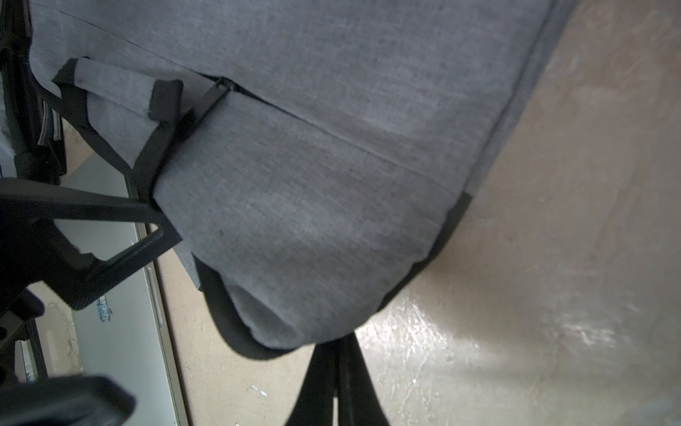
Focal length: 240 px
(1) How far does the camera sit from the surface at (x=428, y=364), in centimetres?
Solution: ~12.4 centimetres
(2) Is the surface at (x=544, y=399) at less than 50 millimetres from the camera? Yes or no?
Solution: No
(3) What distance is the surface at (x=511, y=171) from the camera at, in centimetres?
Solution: ~10.1 centimetres
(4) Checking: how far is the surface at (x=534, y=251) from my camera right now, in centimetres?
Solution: ~10.0 centimetres
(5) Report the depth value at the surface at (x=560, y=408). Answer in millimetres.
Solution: ~101 millimetres
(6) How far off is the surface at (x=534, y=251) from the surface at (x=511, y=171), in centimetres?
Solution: ~3.3 centimetres
